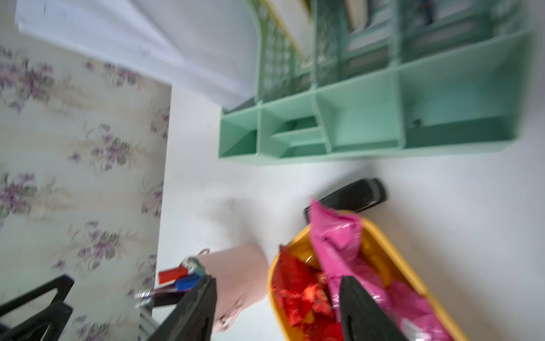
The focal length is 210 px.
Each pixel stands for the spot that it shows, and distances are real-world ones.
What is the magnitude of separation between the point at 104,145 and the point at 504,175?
76.3cm

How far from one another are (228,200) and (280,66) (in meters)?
0.244

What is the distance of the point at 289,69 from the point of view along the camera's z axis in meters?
0.332

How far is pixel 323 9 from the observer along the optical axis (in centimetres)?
25.3

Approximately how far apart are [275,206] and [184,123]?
34.1cm

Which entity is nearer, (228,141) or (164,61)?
(164,61)

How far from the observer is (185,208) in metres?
0.498

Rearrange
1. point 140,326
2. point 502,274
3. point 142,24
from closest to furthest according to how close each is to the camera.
point 502,274 < point 142,24 < point 140,326

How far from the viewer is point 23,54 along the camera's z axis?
1.469 feet

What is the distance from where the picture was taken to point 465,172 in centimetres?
21.5

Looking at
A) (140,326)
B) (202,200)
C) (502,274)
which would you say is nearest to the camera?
(502,274)

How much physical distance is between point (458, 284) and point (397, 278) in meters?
0.064

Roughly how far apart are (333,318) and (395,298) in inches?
2.44

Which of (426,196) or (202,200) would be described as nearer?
(426,196)

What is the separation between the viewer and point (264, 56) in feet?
0.968

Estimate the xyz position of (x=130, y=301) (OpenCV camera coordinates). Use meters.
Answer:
(-0.400, 0.342, 0.591)

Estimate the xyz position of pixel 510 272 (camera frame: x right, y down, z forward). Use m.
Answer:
(0.216, 0.086, 0.192)

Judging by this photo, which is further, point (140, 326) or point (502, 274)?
point (140, 326)

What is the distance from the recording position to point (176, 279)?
29.0 centimetres

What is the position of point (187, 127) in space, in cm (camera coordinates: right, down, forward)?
(-21.5, -10.1, 52.5)

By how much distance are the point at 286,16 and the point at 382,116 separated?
16.3 cm

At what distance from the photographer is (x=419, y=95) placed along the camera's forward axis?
0.743ft

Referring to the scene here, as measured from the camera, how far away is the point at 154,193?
0.650 metres
